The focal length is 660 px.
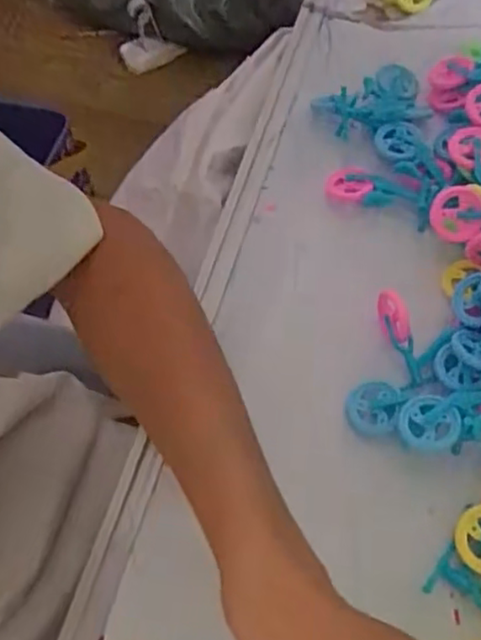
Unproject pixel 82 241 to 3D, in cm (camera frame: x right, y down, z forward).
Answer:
(-7.6, -3.9, 33.0)

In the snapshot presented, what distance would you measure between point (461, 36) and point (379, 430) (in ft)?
1.023

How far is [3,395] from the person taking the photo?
0.477 m

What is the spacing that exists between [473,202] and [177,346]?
176 mm

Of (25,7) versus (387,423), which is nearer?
(387,423)

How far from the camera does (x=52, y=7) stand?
1.367m

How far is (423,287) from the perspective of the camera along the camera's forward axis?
14.57 inches

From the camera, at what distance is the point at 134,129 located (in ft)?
4.615

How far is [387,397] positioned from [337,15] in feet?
1.012

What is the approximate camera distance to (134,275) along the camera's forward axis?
33.2 centimetres

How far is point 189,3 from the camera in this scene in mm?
1122

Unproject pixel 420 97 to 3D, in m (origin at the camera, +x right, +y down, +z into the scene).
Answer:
(0.122, -0.151, 0.430)

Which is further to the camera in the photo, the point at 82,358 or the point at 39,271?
the point at 82,358

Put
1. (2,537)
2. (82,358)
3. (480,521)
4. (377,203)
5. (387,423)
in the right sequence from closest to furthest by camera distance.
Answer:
(480,521)
(387,423)
(377,203)
(2,537)
(82,358)

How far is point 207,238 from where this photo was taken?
1.476 feet

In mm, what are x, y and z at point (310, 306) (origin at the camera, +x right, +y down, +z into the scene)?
(43, -9, 394)

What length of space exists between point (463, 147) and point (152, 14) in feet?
3.236

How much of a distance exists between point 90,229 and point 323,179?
0.150m

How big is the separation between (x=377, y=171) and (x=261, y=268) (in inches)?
3.62

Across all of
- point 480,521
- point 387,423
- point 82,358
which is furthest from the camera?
point 82,358

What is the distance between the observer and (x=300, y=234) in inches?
15.86

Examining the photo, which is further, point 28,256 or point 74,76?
point 74,76

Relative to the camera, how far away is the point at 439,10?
0.465 m
